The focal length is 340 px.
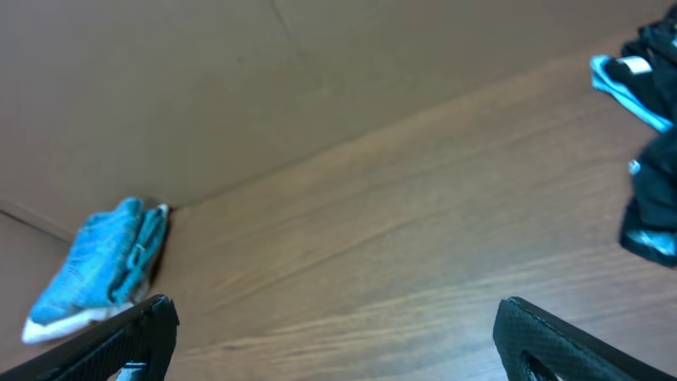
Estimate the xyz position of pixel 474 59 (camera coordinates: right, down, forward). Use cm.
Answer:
(24.8, -23.0, 60.9)

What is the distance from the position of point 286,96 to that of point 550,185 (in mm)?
460

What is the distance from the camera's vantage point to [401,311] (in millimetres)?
434

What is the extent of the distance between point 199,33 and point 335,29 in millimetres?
224

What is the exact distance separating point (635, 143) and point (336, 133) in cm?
47.6

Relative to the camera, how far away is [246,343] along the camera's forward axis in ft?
1.664

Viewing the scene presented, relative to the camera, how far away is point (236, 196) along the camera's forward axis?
779mm

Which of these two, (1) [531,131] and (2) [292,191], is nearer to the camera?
(1) [531,131]

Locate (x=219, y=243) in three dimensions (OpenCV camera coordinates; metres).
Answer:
(-0.235, 0.112, 0.695)

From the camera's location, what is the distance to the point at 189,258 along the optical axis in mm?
706

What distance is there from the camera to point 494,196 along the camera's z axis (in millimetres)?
481

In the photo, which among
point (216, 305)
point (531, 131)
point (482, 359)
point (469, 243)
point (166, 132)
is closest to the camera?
point (482, 359)

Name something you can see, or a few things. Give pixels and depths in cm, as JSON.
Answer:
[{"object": "brown wall", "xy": [213, 85], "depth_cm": 62.6}]

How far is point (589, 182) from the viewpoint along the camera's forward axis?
0.432 m

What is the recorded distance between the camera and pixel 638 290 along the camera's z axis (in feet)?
1.109

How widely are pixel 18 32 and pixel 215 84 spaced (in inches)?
12.06

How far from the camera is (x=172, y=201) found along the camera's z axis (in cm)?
84.4

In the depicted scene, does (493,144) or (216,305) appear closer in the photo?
(493,144)
